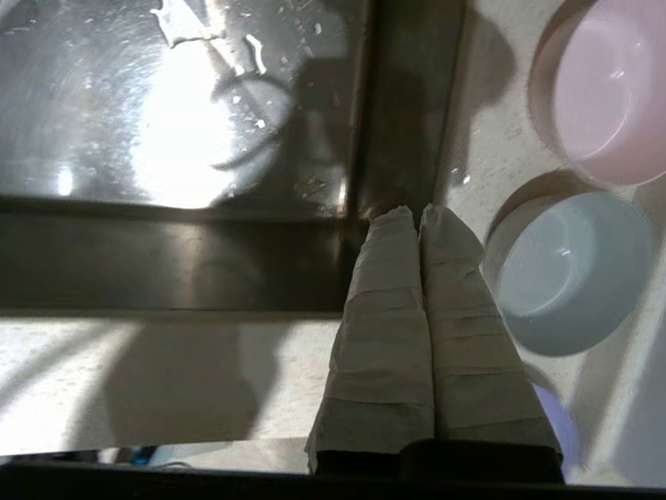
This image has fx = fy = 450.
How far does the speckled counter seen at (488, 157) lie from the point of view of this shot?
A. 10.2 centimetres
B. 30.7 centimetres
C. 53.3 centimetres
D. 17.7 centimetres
B
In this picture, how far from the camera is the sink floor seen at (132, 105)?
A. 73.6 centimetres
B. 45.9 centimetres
B
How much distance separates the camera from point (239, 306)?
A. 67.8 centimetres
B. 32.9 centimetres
B
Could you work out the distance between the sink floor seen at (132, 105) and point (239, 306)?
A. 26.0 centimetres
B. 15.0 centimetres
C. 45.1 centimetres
A
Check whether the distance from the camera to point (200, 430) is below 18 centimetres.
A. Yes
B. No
B
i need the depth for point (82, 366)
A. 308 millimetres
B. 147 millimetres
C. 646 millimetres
A
